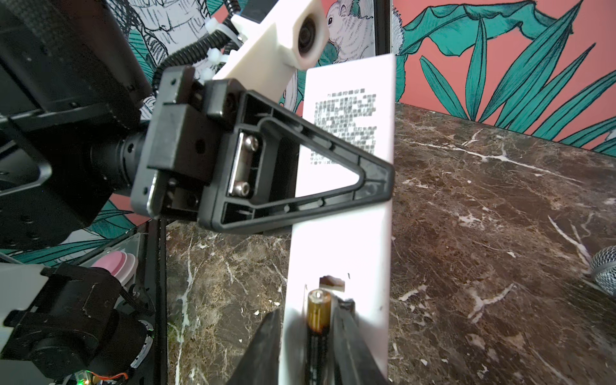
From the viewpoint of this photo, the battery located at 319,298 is 9 cm away.
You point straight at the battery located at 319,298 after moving 1 cm right and 1 cm up.
